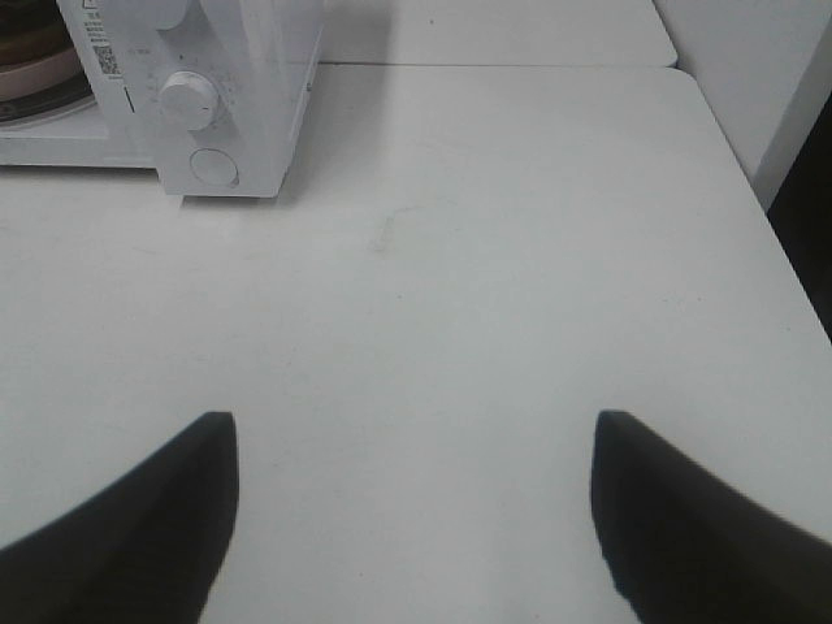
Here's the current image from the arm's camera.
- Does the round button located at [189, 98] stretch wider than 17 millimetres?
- yes
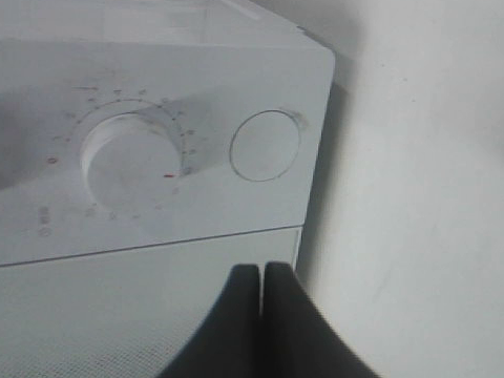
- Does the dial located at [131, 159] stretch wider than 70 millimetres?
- no
